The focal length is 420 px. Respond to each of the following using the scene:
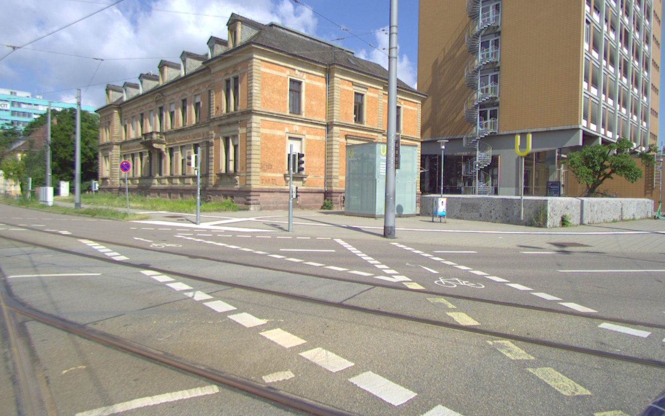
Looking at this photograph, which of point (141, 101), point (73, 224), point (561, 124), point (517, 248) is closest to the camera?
point (517, 248)

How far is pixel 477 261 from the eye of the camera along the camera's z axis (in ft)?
32.4

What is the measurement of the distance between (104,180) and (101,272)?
50.8 m

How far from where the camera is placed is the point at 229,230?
53.8 ft

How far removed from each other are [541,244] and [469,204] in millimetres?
9423

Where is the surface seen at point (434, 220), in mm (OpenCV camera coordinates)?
(5276, 631, 21857)

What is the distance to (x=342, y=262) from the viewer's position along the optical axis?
29.4ft

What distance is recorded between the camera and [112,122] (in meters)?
49.3

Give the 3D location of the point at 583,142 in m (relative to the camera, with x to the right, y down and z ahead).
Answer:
(23.33, -5.89, 39.42)

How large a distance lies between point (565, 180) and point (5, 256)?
46555mm

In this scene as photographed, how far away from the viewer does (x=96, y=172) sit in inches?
2446

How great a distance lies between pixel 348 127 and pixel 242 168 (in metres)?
9.42

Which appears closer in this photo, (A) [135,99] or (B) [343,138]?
(B) [343,138]

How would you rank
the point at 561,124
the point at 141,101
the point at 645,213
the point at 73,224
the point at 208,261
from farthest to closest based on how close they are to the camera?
the point at 141,101, the point at 561,124, the point at 645,213, the point at 73,224, the point at 208,261

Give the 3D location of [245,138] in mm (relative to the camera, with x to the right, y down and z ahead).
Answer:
(-5990, -4567, 28691)

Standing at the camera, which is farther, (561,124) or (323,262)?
(561,124)

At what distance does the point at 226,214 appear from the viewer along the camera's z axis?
77.4 feet

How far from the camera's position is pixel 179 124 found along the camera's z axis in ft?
124

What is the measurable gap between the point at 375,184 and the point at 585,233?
10.4 m

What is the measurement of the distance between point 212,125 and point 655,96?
6731cm

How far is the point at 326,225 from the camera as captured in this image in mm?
18825

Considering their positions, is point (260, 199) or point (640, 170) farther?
point (640, 170)

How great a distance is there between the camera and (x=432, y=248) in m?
12.4
